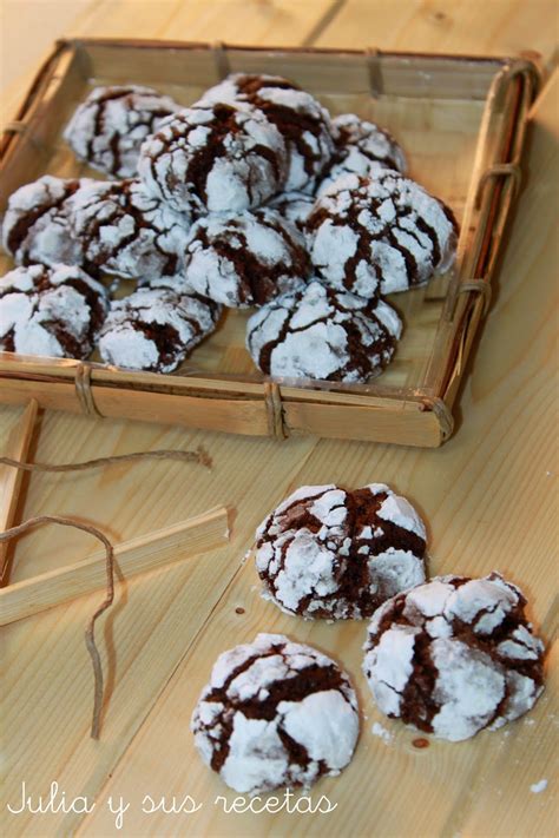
<question>For my lab report, what is the width of the chocolate crinkle cookie seen at (x=455, y=655)? A rough figure will do.</question>
<answer>Just about 49 millimetres.</answer>
<question>Guess how far the chocolate crinkle cookie seen at (x=455, y=655) is from the lens. A rough figure will do.</question>
<answer>Around 437 millimetres.</answer>
